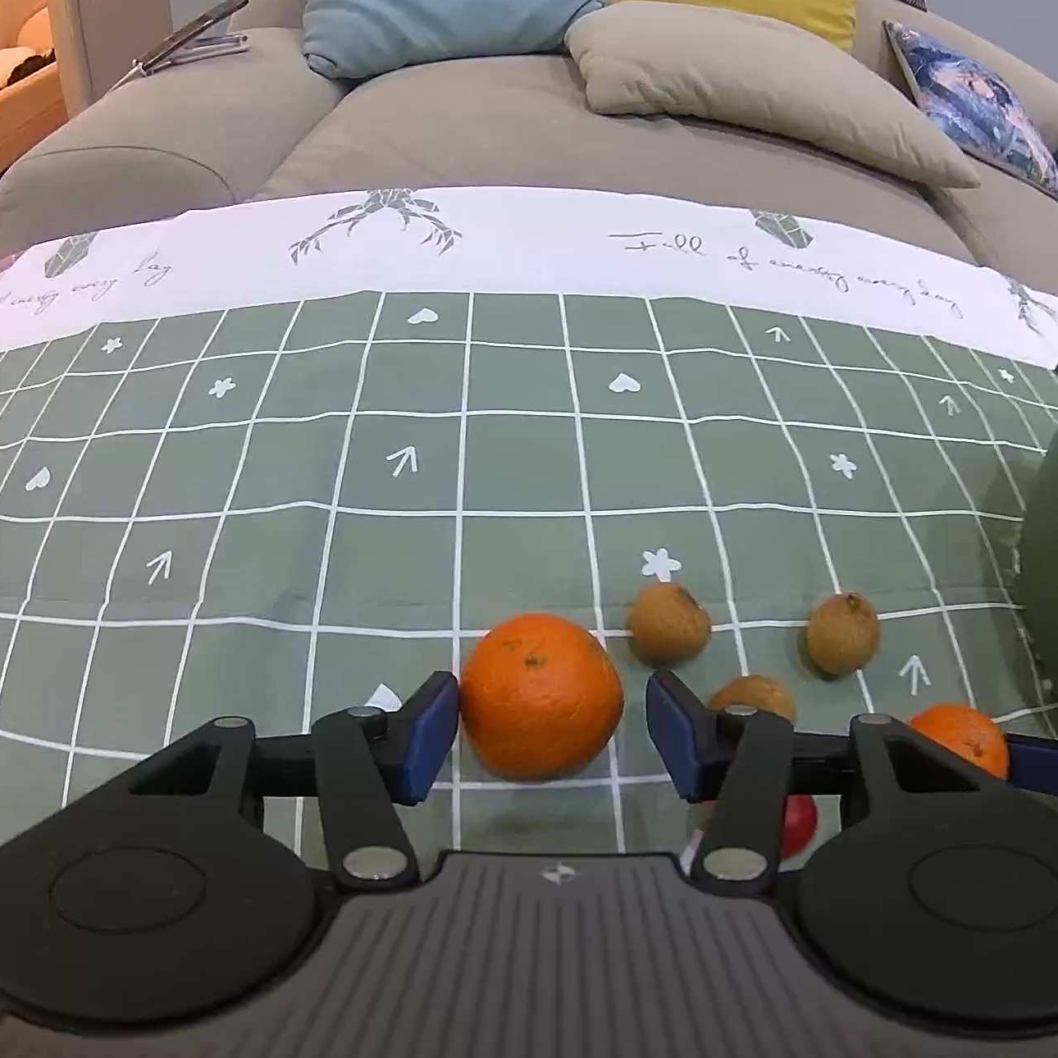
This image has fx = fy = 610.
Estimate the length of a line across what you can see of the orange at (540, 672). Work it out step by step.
Physical size ~ 4.1 cm
Endpoints: (538, 614), (545, 779)
Size in pixels = sqrt((545 - 538)**2 + (779 - 614)**2) = 165 px
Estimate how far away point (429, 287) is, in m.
0.308
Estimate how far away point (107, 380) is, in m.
0.256
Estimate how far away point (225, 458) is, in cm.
23.0
